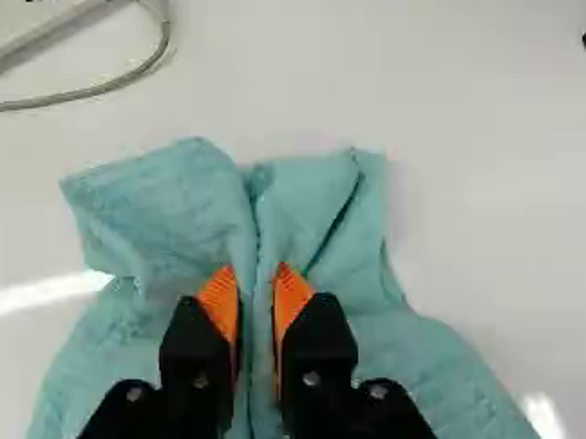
- the towel at (453,389) observed depth: 7.8 in.
- distance the towel at (453,389) to the point at (369,167): 4.2 in.
- the point at (570,37) ↔ the point at (302,55) distance: 5.7 in.
- range to the point at (476,156): 9.1 in.
- the point at (302,55) camera range: 9.5 in.
- 3D dist the point at (58,242) to the point at (174,91): 4.1 in.
- estimated depth of the point at (369,167): 8.6 in.
- distance from camera to the point at (570,37): 9.6 in.
